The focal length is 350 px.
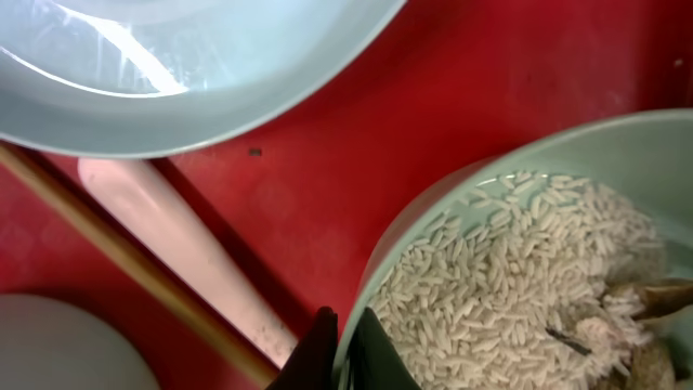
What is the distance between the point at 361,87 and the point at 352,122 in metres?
0.01

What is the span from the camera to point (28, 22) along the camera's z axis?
3.97 inches

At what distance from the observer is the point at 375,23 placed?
87 millimetres

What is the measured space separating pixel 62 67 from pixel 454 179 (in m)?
0.12

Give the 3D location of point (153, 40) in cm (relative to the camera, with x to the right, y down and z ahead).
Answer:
(-5.4, -4.4, 10.0)

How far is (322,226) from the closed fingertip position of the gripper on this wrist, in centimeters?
3.1

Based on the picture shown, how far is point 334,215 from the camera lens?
112mm

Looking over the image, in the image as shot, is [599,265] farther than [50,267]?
No

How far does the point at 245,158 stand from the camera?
0.11 m

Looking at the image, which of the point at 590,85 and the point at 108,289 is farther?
the point at 108,289

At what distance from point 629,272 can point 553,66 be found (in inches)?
2.47

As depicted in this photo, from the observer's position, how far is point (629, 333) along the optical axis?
98 millimetres

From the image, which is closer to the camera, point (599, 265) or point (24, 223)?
point (599, 265)

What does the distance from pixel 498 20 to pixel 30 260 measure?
0.17m

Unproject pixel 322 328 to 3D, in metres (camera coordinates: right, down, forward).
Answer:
(-0.005, 0.030, 0.077)

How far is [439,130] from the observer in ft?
0.34

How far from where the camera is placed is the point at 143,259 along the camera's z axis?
121mm

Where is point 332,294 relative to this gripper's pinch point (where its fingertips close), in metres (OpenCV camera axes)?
(-0.003, -0.001, 0.024)

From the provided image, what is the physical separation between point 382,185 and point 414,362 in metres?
0.05

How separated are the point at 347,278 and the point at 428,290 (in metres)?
0.03

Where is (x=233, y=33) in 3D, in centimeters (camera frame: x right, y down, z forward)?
(-3.0, -4.5, 9.7)

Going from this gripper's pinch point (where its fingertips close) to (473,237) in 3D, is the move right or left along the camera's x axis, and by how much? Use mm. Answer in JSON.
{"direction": "right", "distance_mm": 38}

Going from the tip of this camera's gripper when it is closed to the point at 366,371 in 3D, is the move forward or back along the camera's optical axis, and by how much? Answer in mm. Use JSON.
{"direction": "back", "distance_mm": 33}

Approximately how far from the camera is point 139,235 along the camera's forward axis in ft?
0.37

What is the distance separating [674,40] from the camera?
92 millimetres
